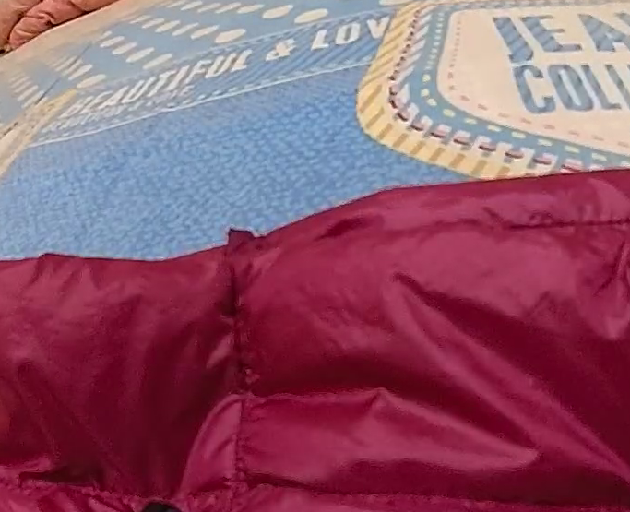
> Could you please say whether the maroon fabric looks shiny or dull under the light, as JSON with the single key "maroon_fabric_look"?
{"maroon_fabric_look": "shiny"}
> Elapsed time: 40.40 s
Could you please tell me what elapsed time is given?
The elapsed time given is 40.40 s.
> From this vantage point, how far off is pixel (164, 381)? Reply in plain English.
Looks like 120 mm.
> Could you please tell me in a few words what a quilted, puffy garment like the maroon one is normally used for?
Keeping a person warm
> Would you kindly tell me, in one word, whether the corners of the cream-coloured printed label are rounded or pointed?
Rounded
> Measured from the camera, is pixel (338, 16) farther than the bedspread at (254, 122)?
yes
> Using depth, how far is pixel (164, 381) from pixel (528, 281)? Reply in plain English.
The distance is about 79 mm.
